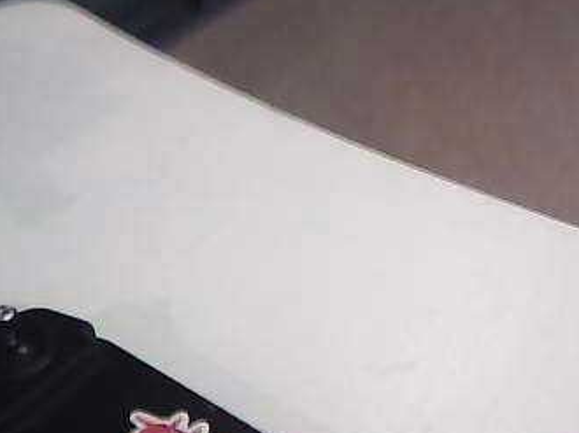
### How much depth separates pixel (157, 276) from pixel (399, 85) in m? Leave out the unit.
1.530

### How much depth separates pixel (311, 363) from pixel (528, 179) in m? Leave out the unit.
1.307

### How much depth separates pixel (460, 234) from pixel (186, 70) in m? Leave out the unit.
0.117

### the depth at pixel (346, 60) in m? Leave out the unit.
2.006

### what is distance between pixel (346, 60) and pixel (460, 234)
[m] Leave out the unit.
1.640

